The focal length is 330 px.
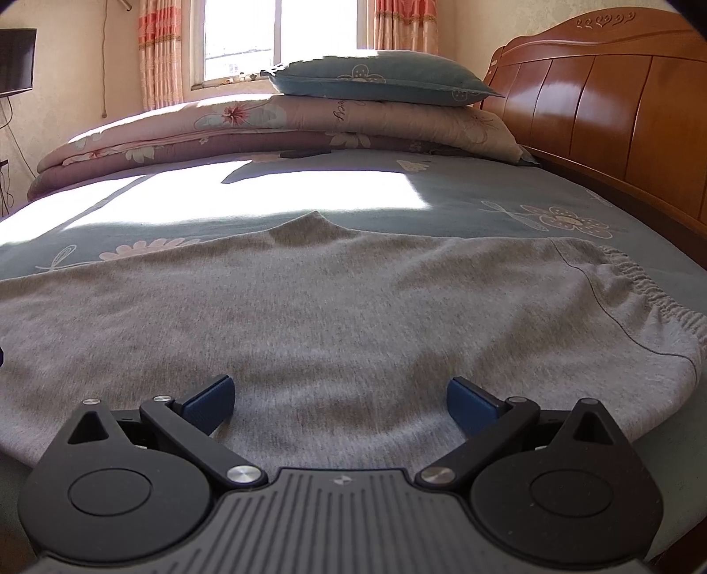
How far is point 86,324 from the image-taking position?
19.7 centimetres

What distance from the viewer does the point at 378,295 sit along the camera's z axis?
22.0cm

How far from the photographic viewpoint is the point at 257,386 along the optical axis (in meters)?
0.153

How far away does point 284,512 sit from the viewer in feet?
0.158

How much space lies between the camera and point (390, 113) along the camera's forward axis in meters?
0.853

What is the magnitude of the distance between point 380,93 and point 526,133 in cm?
59.4

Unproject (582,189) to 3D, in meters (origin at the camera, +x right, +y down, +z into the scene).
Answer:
(0.630, -0.304, 0.663)

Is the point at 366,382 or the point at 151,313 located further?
the point at 151,313

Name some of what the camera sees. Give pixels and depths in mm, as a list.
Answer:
- bed (486, 199): 481 mm

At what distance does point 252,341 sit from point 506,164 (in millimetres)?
985

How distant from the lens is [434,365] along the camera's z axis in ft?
0.523

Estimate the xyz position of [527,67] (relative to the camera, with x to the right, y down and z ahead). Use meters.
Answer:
(0.766, -0.988, 0.944)

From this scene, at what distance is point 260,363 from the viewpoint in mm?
166

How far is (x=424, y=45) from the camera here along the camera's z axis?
176.3 centimetres

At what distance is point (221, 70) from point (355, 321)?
284.3cm

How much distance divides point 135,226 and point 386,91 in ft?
2.618

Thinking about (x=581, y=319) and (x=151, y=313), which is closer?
(x=581, y=319)

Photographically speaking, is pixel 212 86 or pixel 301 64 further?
pixel 212 86
